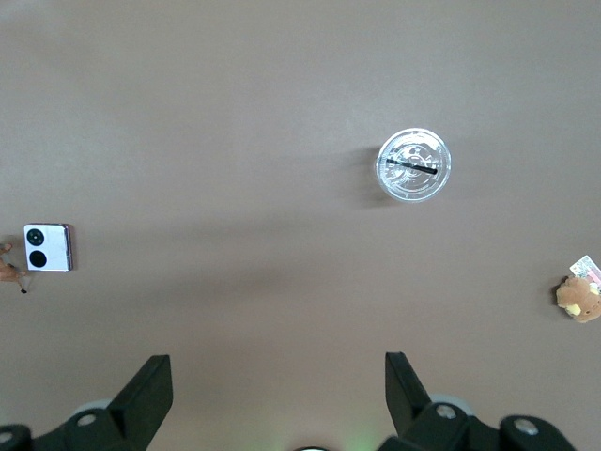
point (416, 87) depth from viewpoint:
595 millimeters.
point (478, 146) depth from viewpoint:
607 millimeters.
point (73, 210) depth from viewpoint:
657 millimeters.
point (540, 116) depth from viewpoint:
594 millimeters.
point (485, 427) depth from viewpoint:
105 millimeters.
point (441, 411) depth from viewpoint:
104 millimeters.
